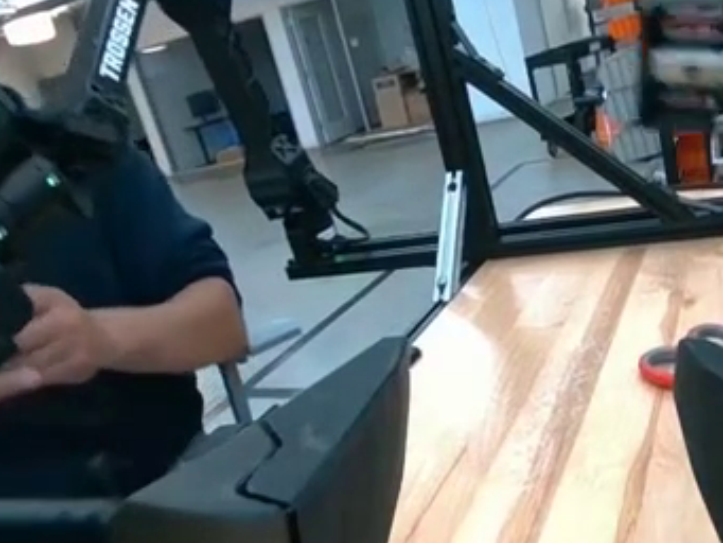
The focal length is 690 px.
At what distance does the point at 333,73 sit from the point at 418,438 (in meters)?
4.479

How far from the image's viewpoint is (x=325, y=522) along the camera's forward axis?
6.9 cm

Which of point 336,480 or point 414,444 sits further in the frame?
point 414,444

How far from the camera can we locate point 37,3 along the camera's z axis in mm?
4675

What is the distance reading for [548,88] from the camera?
411.9 cm

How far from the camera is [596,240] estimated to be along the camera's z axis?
2.261 feet

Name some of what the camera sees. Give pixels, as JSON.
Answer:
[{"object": "person", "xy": [145, 334]}]

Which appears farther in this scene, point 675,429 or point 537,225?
point 537,225

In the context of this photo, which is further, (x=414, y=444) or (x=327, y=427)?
(x=414, y=444)

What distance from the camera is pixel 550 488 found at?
0.371 meters

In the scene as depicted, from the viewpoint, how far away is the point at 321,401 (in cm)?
8.3

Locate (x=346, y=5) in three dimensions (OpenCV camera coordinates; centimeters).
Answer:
(-8.3, -176.5, 453.3)

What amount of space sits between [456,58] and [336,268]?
311 millimetres

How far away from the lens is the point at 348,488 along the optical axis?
7.5cm

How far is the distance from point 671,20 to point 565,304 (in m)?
0.375

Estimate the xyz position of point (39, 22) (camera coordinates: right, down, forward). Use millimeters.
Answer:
(-2040, -1612, 4713)

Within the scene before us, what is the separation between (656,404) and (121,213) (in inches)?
20.52

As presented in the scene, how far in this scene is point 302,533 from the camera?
0.206ft
